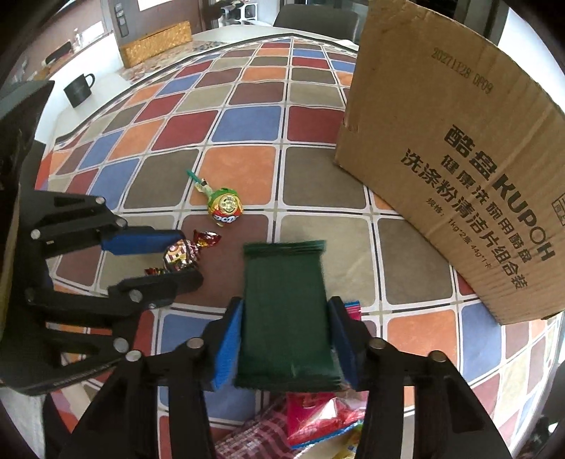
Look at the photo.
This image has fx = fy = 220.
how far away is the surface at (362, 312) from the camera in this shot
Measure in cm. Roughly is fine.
~13 centimetres
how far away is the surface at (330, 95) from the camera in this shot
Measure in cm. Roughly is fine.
~24 centimetres
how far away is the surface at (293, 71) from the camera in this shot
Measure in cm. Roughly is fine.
~27 centimetres
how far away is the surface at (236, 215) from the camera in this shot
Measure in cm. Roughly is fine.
~14 centimetres
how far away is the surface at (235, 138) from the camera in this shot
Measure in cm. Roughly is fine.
~20 centimetres
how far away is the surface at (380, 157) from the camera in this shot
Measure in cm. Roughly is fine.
~14 centimetres
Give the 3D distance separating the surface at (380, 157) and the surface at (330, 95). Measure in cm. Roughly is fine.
~17 centimetres
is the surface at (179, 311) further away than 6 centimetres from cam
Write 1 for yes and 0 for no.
1
